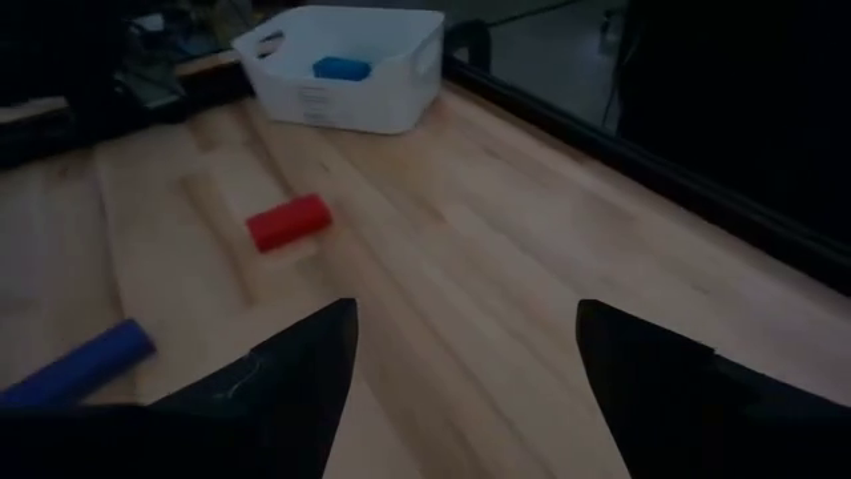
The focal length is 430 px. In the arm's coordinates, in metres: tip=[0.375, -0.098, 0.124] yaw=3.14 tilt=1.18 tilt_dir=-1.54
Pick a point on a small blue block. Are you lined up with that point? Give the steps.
Small blue block: pixel (341, 68)
Where the gripper would land, going straight down: below the picture
Offset right in the picture ≈ -0.120 m
Offset up in the picture ≈ 0.420 m
Picture right, in the arm's axes = (cos(yaw), sin(yaw)) = (cos(3.14), sin(3.14)) = (-1.000, 0.002)
Picture up, in the arm's axes = (-sin(yaw), cos(yaw)) = (-0.002, -1.000)
Move = offset right * picture right + offset up * picture up = -0.120 * (-1.000, 0.002) + 0.420 * (-0.002, -1.000) = (0.119, -0.420) m
Target = tip + move = (0.375, -0.098) + (0.119, -0.420) = (0.494, -0.518) m
Length of the move = sqrt(0.119^2 + (-0.420)^2) = 0.437 m
Lined up (within 0.02 m)? 0.437 >= 0.02, so no
